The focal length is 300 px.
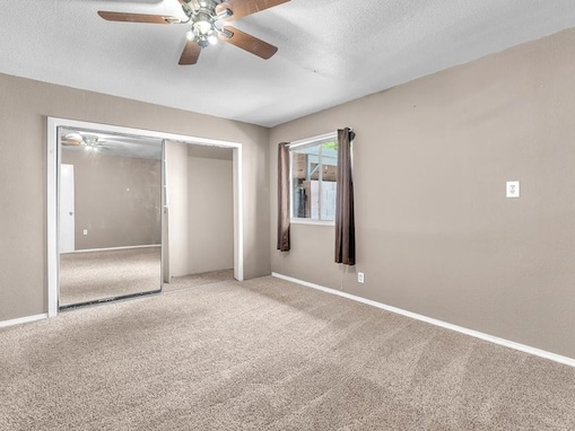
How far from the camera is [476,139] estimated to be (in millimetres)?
2703

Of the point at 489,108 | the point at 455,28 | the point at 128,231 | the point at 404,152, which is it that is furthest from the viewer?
the point at 128,231

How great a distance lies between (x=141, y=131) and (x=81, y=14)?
1724 mm

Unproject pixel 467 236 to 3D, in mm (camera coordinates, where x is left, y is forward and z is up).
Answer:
(-1567, 2772, -181)

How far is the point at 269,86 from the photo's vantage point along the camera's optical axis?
3.14 m

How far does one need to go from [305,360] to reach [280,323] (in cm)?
71

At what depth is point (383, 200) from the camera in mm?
3367

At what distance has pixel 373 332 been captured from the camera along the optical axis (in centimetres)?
276

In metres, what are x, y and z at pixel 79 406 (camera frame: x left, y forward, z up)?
(1.17, 1.66, -1.07)

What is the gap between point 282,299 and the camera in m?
3.64

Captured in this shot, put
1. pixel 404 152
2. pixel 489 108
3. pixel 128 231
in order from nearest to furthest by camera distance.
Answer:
pixel 489 108, pixel 404 152, pixel 128 231

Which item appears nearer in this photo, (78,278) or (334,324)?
(334,324)

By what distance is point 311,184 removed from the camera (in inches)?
173

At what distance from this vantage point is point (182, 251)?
4.84 metres

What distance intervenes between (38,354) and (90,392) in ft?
2.65

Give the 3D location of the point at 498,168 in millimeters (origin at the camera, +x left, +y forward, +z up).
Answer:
(-1714, 2580, 385)

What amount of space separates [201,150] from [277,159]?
125cm

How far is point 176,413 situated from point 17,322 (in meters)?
2.33

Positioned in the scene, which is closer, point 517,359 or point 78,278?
point 517,359

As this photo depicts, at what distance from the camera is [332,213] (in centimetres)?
412

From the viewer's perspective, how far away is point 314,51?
245 cm

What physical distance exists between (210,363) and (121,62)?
2613mm

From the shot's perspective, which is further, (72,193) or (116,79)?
(72,193)
